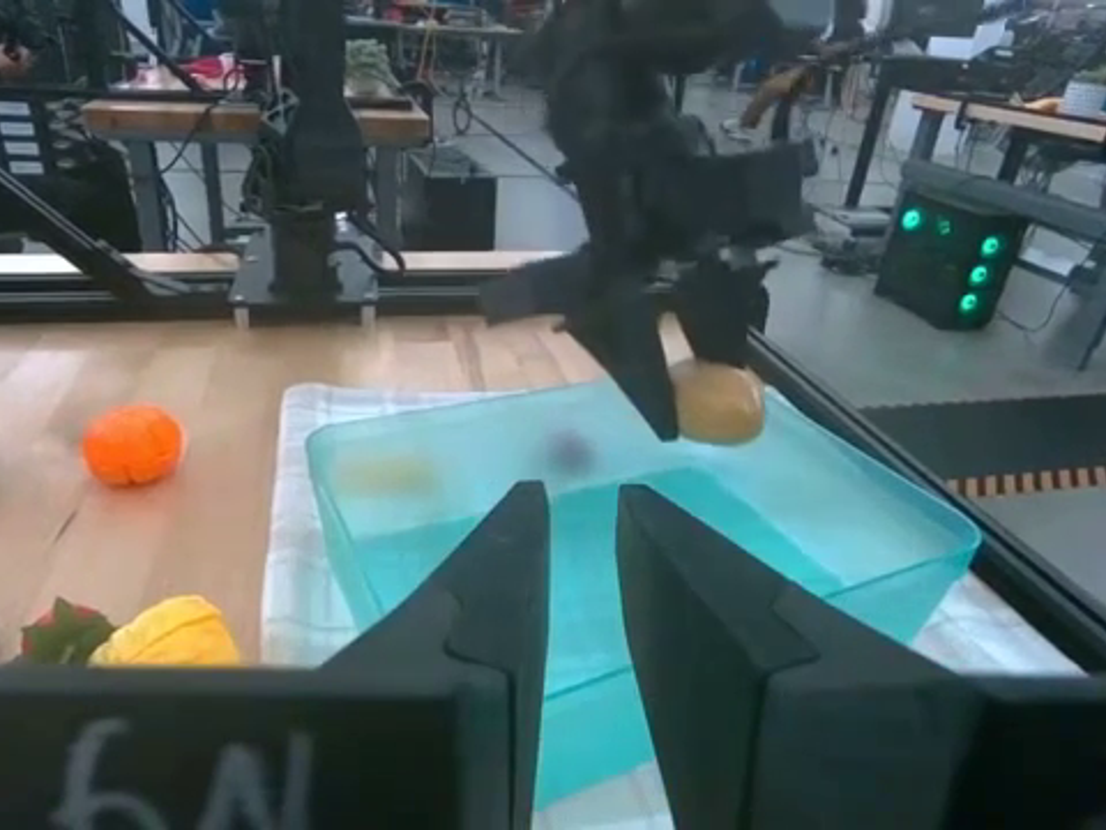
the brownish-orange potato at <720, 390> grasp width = 4.1 centimeters
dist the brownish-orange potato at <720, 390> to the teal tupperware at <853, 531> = 10.5 centimeters
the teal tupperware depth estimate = 38.4 centimeters
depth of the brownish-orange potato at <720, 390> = 36.8 centimeters
